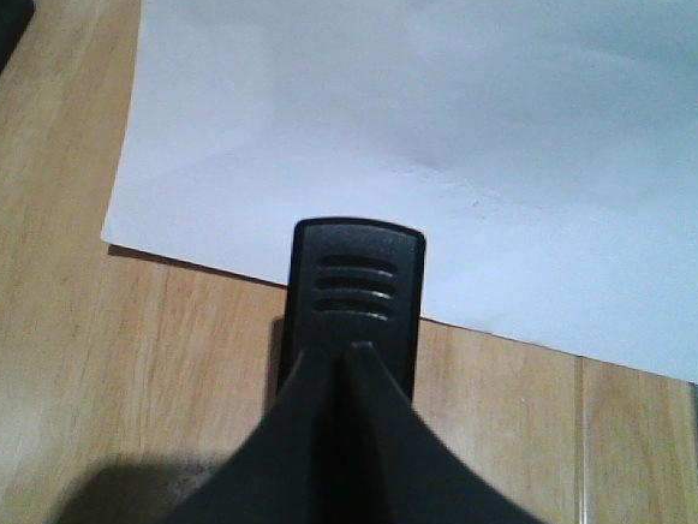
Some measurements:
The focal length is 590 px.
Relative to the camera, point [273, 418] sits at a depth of 88 mm.
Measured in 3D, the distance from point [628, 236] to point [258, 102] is 163 mm.
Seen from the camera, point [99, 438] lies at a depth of 203 mm.
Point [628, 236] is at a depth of 240 mm.
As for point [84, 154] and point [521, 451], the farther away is point [84, 154].
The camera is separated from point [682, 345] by 225 mm.
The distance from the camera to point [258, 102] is 256 mm.
